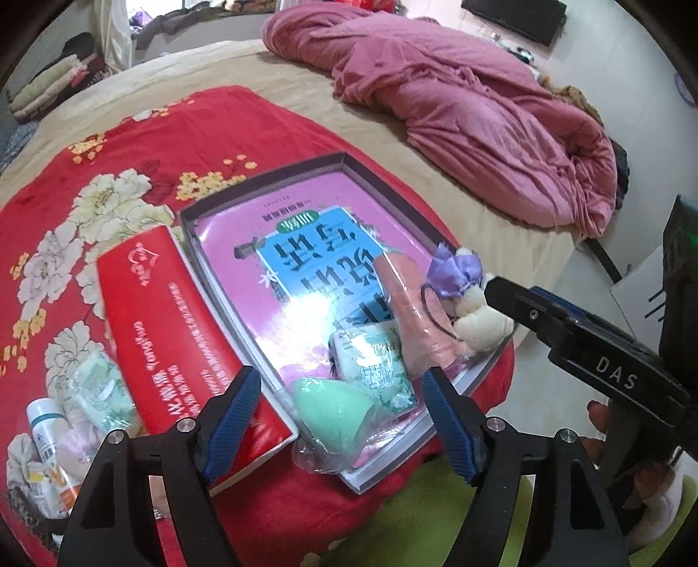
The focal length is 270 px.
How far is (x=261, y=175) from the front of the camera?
0.272 meters

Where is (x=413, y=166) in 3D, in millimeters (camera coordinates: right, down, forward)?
(112, -216, 392)

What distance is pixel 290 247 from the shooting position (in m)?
0.264

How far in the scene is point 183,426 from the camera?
70 mm

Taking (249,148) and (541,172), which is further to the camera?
(541,172)

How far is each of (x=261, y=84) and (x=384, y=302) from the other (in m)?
0.663

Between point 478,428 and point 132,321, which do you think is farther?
point 132,321

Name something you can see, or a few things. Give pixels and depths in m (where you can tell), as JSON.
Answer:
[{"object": "tissue pack", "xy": [375, 364], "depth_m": 0.192}, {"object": "red floral blanket", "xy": [109, 157]}, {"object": "tray", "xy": [378, 190], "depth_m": 0.309}, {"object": "red box", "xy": [175, 332], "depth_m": 0.128}, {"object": "green sponge", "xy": [334, 412], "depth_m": 0.139}]

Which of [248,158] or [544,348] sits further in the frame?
[544,348]

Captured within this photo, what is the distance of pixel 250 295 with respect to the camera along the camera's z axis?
9.14 inches

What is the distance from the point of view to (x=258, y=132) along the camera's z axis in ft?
1.200

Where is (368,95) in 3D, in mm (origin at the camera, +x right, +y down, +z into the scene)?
(49, -419, 440)

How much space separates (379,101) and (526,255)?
16.46 inches

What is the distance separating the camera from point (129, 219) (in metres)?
0.248

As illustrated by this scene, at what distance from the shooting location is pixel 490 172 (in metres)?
0.347

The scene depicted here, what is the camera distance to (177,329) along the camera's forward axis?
12.9 centimetres

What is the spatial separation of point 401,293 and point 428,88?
0.411 meters

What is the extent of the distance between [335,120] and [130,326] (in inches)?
19.65
